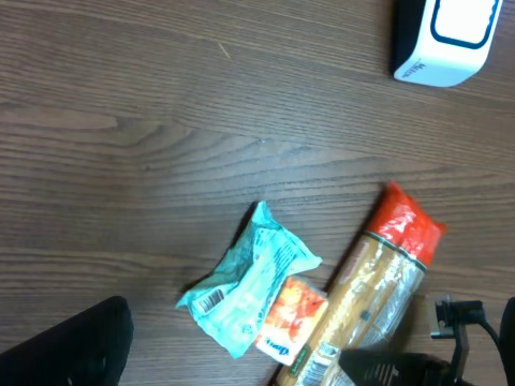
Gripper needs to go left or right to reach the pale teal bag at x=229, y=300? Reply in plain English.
Relative to my fingers, the pale teal bag at x=229, y=300 is on my left.
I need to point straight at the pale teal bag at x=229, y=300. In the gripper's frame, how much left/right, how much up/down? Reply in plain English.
The alignment correction needed for the pale teal bag at x=229, y=300 in the tool frame is 7.5 centimeters left and 15.7 centimeters down.
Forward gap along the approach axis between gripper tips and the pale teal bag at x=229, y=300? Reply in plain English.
Along the gripper's pointing direction, the pale teal bag at x=229, y=300 lies ahead of the fingertips by 17.4 centimeters.
